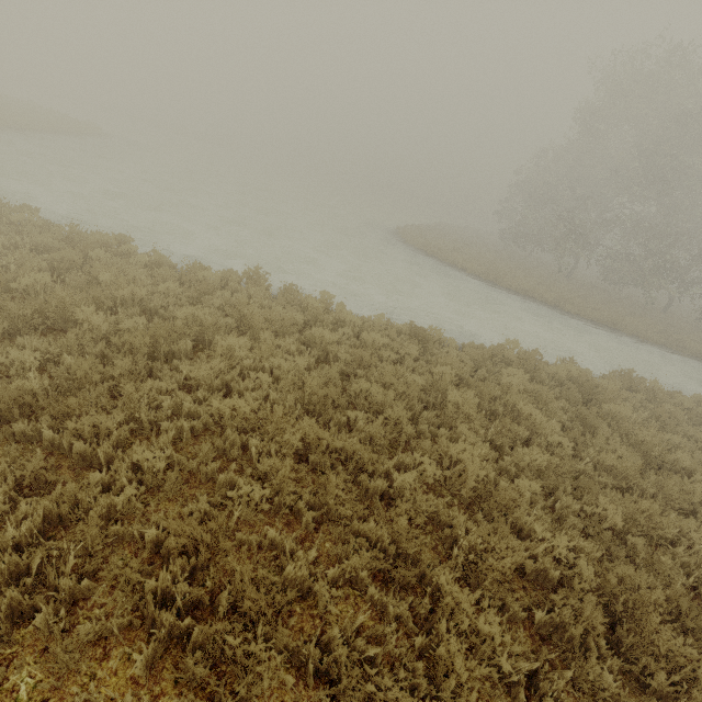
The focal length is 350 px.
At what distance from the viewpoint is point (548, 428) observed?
24.6 ft

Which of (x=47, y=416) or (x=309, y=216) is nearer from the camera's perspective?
(x=47, y=416)

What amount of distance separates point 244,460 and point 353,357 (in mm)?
3516

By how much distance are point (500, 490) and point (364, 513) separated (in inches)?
79.4

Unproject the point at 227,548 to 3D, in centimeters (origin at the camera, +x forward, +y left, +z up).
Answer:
(337, 119, -190)

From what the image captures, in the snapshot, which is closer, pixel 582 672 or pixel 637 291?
pixel 582 672

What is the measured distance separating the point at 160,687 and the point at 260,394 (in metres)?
3.64

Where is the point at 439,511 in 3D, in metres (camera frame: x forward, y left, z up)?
(4.92, -1.24, -2.25)

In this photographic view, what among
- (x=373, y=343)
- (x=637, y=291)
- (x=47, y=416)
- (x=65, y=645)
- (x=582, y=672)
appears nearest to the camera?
(x=65, y=645)

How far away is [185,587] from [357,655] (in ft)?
5.38

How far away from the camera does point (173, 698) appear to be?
2.80 m

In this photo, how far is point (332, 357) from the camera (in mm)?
7793

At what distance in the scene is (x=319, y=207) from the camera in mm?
31328

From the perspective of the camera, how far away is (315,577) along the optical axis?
153 inches

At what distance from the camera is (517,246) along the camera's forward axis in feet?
108

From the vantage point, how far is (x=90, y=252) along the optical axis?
8391 mm

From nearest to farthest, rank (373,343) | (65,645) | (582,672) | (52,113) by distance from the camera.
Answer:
(65,645) < (582,672) < (373,343) < (52,113)

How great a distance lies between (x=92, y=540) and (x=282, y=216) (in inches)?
881

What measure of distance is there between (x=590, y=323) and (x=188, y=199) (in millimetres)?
23836

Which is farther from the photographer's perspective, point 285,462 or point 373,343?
point 373,343

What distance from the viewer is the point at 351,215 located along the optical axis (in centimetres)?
3228
